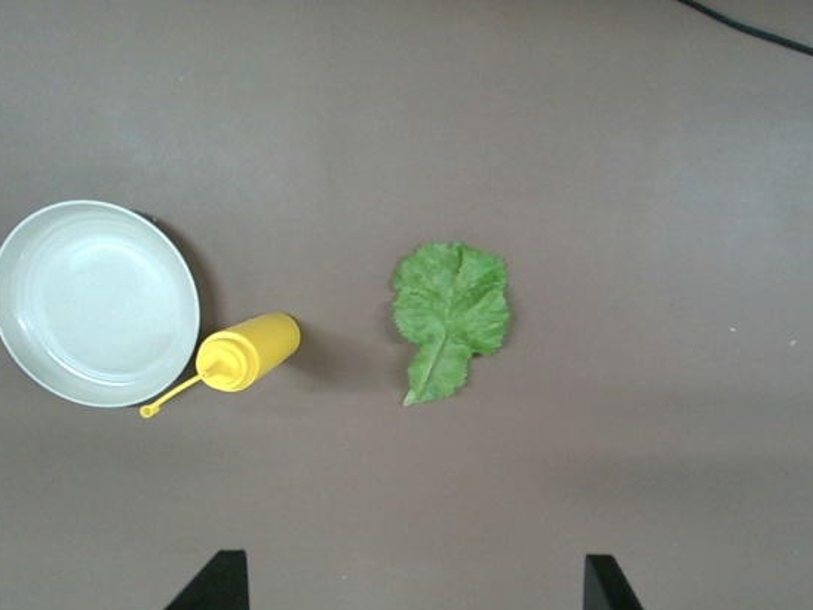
Suppose the leaf is pushed on its right side, camera view. Does it slide toward the yellow squeeze bottle at <245, 349>?
1) yes
2) no
1)
Of the gripper's right or left sides in the wrist camera view, which one has the yellow squeeze bottle at <245, 349>?
1) right
2) left
2)
